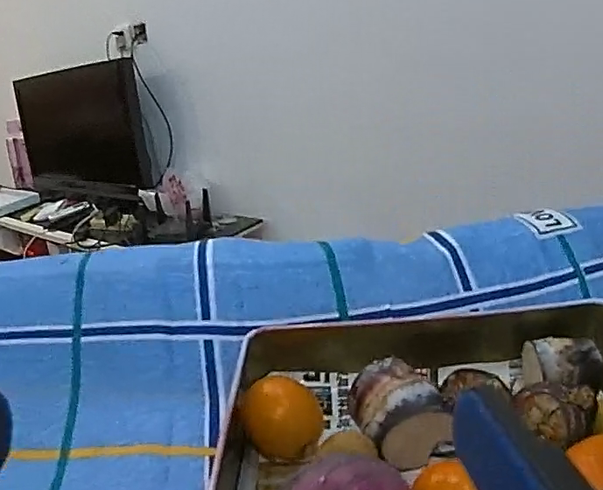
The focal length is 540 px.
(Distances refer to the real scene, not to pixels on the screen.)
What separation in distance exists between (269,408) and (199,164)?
1.556 meters

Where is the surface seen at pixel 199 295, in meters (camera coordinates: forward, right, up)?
(0.310, -0.059, -0.030)

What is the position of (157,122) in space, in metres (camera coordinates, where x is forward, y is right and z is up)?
(1.760, -0.491, 0.425)

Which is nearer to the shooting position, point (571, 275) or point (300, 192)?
point (571, 275)

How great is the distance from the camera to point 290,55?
4.598 ft

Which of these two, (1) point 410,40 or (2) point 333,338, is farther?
(1) point 410,40

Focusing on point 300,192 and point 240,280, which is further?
point 300,192

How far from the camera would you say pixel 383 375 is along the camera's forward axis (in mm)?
236

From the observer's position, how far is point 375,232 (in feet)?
4.731

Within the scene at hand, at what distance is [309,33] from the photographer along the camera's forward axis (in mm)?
1348

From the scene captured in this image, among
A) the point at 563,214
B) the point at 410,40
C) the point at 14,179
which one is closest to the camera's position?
the point at 563,214

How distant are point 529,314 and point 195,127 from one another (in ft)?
5.058

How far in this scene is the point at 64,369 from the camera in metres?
0.284

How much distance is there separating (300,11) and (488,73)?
52.8cm

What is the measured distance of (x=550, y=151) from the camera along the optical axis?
3.658 feet

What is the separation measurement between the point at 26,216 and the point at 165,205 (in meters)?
0.701

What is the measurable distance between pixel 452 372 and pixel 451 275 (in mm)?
61

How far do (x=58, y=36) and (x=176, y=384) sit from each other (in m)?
2.105

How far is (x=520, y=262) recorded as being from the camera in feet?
1.033

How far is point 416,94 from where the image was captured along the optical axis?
1250mm

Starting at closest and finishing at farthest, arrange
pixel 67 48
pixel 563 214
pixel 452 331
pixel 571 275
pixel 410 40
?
pixel 452 331
pixel 571 275
pixel 563 214
pixel 410 40
pixel 67 48

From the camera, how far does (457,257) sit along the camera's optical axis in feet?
1.051

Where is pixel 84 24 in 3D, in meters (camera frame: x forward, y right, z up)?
(1.815, -0.816, 0.858)
